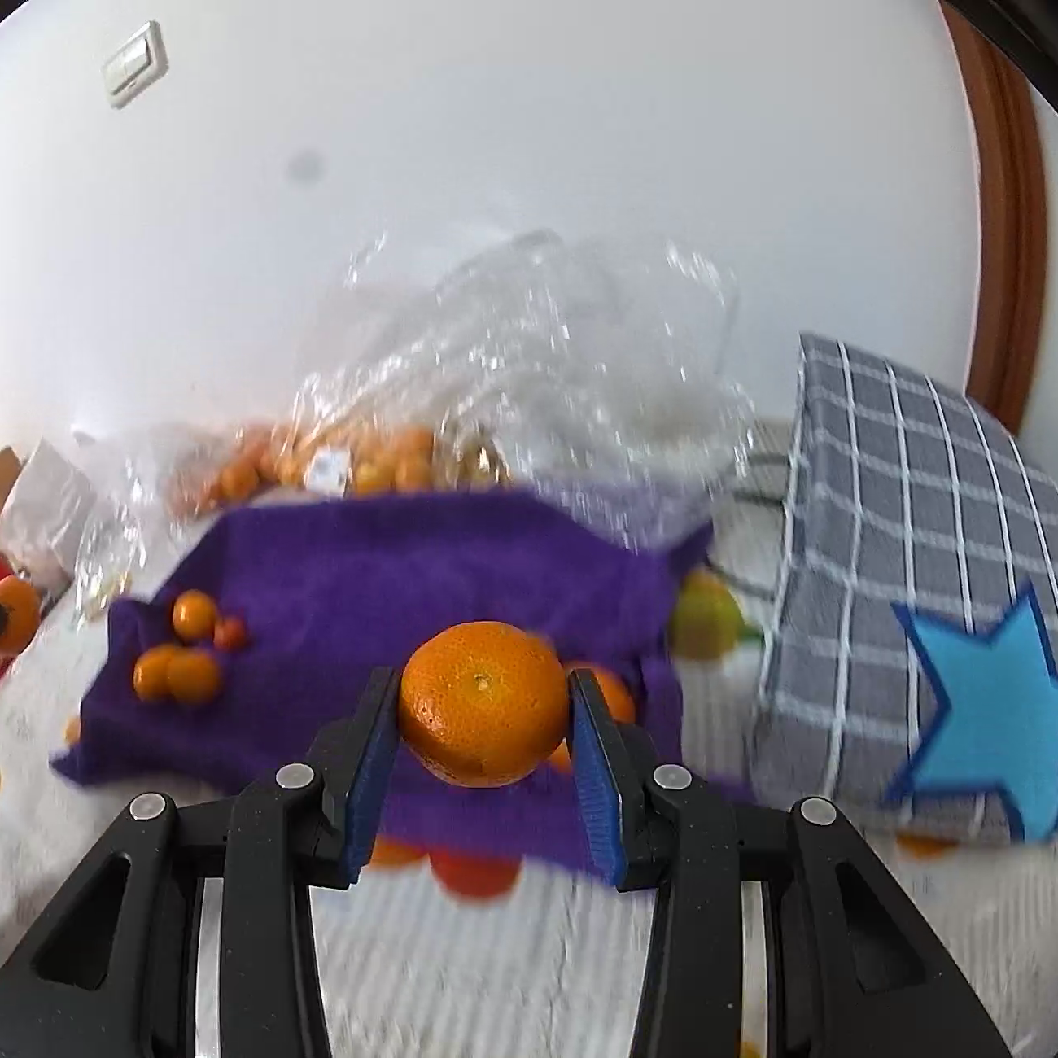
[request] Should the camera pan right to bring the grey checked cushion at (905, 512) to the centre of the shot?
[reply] yes
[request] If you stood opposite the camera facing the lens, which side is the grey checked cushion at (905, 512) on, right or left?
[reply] left
